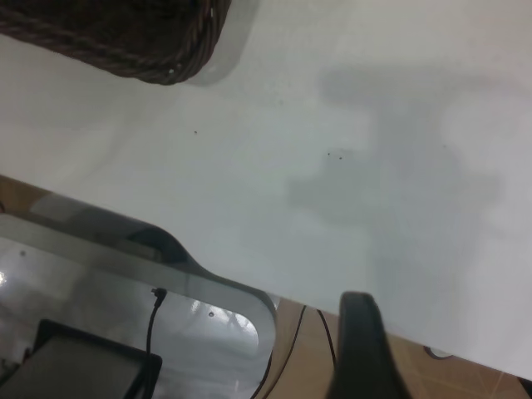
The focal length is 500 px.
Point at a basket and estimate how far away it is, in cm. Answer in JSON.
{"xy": [142, 41], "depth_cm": 31.7}
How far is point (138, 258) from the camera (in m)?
0.78
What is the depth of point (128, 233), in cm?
83.2
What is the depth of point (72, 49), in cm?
29.8
